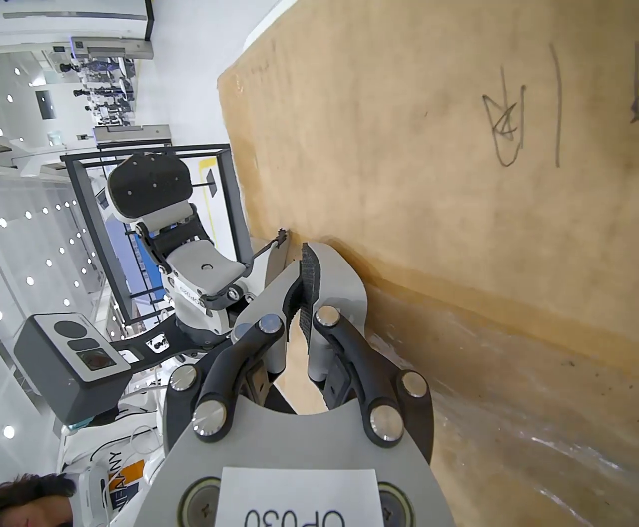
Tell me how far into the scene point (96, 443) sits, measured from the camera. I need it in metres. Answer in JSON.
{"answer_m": 0.661}
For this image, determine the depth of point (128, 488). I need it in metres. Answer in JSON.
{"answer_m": 0.580}
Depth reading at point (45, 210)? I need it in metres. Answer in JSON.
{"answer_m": 4.553}
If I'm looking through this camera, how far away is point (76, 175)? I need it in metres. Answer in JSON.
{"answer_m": 0.893}
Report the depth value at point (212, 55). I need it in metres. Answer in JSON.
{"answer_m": 1.899}
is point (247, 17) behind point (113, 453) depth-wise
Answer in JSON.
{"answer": true}
